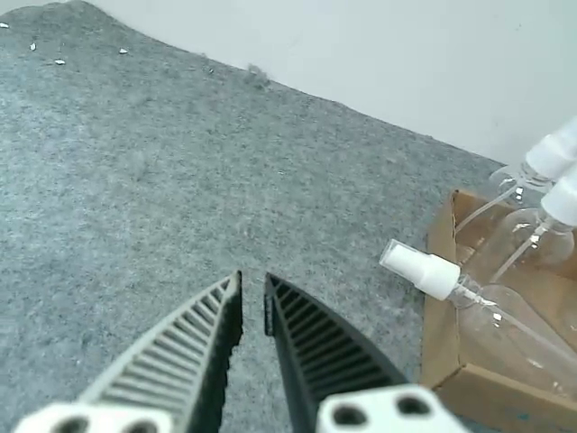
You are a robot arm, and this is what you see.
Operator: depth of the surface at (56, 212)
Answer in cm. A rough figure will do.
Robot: about 35 centimetres
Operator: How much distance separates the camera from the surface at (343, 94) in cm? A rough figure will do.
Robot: about 56 centimetres
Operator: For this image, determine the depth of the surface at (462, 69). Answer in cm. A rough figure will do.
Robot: about 49 centimetres
